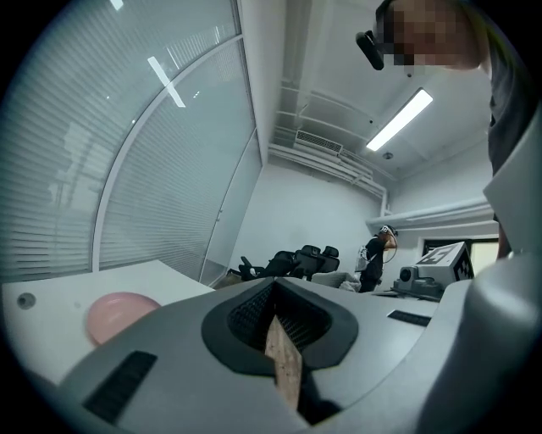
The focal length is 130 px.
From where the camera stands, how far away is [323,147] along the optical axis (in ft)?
6.57

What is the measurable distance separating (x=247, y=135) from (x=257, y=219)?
1.42 metres

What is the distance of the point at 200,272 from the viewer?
1.22 meters

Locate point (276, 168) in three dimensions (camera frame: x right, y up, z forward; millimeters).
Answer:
(96, 965, 2459)

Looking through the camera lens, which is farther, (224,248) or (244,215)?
(244,215)

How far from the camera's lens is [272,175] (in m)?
2.43

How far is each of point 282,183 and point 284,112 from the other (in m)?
1.25

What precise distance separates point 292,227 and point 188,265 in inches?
70.95

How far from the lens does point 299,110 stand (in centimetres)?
185.5

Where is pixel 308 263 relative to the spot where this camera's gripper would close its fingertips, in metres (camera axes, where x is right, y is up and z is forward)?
(0.538, -0.639, 1.674)

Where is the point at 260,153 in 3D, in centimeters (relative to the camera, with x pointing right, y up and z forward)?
(-18.6, 103.5, 198.0)

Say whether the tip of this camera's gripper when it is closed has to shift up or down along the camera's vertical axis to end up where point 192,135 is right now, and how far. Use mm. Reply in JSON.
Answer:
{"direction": "up", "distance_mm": 532}

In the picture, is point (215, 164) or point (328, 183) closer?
point (215, 164)

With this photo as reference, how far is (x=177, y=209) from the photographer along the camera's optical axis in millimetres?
708

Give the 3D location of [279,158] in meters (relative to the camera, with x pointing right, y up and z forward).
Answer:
(0.169, 1.183, 2.489)

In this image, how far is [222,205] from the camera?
132.3cm

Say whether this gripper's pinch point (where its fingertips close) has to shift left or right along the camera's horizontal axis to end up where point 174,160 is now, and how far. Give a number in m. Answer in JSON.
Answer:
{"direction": "left", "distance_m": 0.533}

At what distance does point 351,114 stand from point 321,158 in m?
0.94

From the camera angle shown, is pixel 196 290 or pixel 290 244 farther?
pixel 290 244

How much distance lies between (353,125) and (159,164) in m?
2.68

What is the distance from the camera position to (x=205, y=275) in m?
1.35

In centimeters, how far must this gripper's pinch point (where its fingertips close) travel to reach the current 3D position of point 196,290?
63.0

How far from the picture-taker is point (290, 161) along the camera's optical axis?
2501mm

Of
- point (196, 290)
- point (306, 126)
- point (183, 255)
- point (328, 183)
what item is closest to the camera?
point (196, 290)

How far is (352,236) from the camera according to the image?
7.998ft

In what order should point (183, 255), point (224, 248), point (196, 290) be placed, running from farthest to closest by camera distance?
point (224, 248) > point (183, 255) > point (196, 290)

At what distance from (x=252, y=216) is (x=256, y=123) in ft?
4.93
